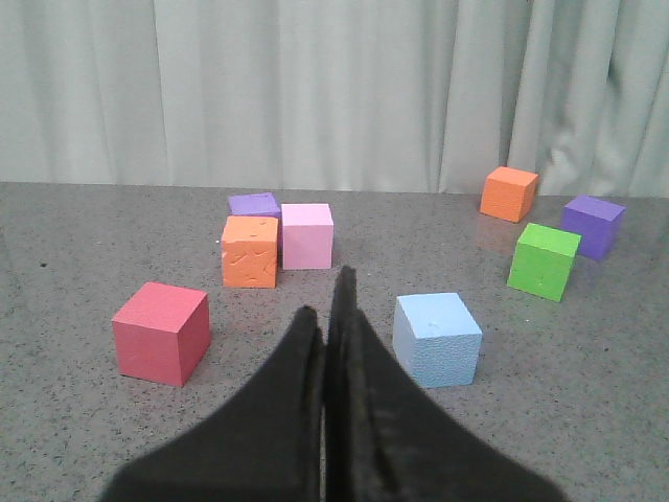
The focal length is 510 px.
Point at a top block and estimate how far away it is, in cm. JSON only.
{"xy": [509, 188], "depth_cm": 75.6}
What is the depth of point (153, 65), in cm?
75.7
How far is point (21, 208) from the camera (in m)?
0.74
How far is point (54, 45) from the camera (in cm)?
74.7
